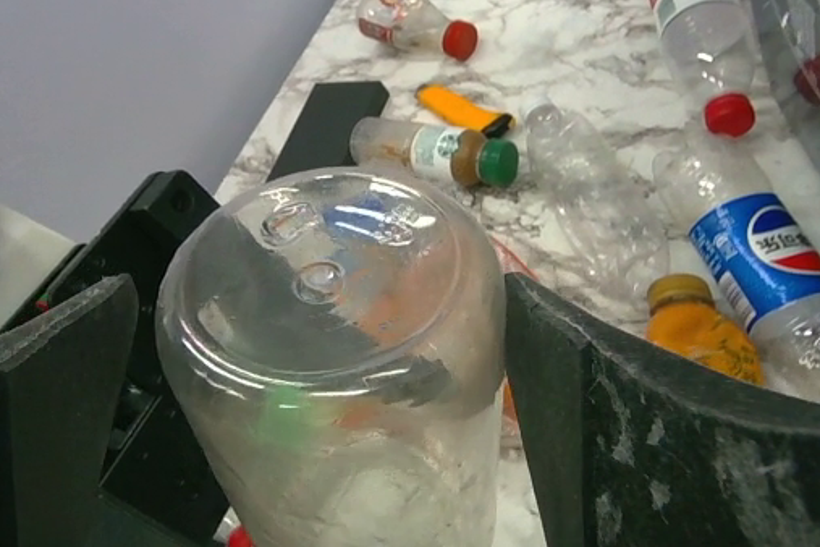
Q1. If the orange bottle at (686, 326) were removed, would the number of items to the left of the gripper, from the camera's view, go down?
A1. No.

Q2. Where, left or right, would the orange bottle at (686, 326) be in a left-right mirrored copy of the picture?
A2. Left.

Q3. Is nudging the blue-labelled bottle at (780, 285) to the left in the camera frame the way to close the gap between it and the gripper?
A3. Yes.

